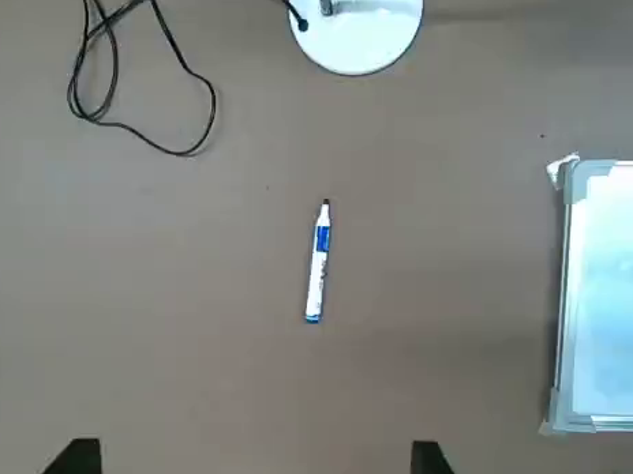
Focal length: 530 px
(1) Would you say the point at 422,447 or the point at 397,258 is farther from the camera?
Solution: The point at 397,258.
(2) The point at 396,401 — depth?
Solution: About 593 millimeters.
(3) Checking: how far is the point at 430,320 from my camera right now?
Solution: About 592 millimeters.
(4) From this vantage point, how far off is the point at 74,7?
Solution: About 582 millimeters.
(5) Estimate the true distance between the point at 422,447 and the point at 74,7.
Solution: About 615 millimeters.
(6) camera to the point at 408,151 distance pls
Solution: About 588 millimeters.
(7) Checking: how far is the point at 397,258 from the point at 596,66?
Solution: About 290 millimeters.
